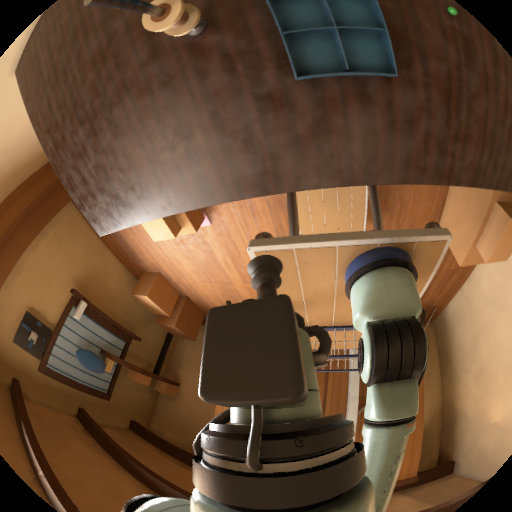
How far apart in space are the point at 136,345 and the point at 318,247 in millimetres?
3582

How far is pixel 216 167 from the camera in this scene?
358 mm

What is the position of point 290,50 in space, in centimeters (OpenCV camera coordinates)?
(5.2, -30.7, 17.1)

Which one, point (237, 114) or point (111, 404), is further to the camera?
point (111, 404)

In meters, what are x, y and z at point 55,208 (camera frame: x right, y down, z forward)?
(-2.468, -0.585, 1.436)

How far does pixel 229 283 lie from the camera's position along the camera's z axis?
2381 millimetres

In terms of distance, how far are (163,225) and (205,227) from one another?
47.3 cm

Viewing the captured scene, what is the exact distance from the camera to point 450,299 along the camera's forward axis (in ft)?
5.946

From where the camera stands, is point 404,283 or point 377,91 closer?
point 377,91

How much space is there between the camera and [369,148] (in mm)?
266

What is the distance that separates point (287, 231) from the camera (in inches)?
63.19

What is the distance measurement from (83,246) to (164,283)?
1379mm

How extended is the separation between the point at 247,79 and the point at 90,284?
309.3 cm

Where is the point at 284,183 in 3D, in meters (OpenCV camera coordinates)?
(0.056, -0.141, 0.360)

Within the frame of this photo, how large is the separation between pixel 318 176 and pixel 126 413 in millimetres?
4100

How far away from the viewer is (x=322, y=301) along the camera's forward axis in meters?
0.514

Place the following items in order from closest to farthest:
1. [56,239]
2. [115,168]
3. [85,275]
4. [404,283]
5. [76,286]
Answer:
1. [404,283]
2. [115,168]
3. [56,239]
4. [76,286]
5. [85,275]

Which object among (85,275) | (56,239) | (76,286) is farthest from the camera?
(85,275)

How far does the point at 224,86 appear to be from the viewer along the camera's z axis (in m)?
0.234

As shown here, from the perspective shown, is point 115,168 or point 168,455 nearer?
point 115,168

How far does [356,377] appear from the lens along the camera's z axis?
1.652m

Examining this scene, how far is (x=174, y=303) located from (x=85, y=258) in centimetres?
155.3

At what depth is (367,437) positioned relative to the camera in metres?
0.172
